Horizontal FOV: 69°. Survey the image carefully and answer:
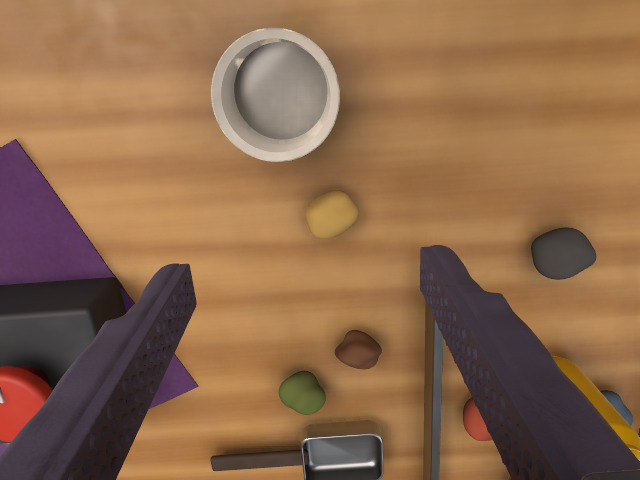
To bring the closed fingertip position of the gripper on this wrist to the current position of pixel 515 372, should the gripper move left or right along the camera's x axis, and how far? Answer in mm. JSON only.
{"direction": "right", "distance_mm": 45}

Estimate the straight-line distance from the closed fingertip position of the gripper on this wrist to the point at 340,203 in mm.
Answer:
169

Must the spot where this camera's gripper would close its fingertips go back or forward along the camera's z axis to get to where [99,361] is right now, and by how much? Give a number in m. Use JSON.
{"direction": "back", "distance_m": 0.058}

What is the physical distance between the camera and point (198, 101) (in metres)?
0.321

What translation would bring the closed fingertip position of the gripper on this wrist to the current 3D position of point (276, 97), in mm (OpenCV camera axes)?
(-25, -110, 152)

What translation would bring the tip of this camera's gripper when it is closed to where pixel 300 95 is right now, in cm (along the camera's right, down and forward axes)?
(-0.9, -11.2, 15.2)

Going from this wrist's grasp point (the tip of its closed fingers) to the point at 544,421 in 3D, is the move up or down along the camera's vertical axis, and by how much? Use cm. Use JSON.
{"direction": "down", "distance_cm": 2.0}

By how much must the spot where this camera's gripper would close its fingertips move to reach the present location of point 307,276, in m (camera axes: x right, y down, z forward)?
(-0.005, 0.016, 0.203)

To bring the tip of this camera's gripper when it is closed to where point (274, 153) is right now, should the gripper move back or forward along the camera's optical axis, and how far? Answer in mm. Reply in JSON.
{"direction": "forward", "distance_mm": 115}

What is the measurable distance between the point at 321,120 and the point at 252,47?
6.1 centimetres

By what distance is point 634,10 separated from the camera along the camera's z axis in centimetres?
30.7

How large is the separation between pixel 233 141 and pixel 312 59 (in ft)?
0.277

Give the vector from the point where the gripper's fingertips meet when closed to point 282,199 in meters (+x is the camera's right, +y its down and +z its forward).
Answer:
(-0.023, -0.043, 0.180)

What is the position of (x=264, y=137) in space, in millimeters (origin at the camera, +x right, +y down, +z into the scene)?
(-38, -71, 323)

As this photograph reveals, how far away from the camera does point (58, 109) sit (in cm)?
32.1

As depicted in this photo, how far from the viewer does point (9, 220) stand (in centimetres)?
34.8

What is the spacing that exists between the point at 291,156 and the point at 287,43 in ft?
0.273

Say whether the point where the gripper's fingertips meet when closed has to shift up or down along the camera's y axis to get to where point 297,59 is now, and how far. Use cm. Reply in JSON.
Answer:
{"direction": "up", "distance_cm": 13.3}

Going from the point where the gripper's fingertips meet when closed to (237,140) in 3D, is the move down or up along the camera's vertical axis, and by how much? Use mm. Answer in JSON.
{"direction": "up", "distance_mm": 72}

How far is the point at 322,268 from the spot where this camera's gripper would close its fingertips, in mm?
201
